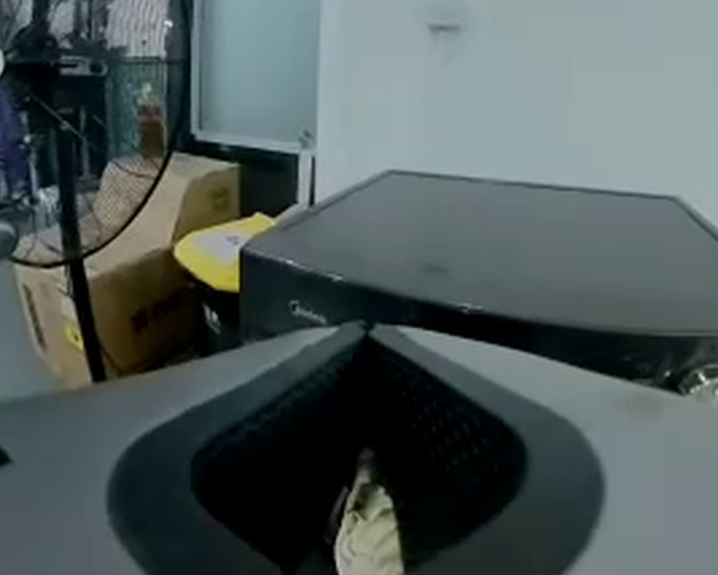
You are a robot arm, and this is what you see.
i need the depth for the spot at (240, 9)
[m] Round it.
1.4 m.
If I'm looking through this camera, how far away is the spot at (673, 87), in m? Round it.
0.7 m.
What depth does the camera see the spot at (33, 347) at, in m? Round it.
1.5 m.
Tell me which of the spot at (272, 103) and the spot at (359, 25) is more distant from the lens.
The spot at (272, 103).
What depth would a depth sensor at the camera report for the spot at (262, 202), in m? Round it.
1.8 m.
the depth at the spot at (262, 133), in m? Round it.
1.6 m.
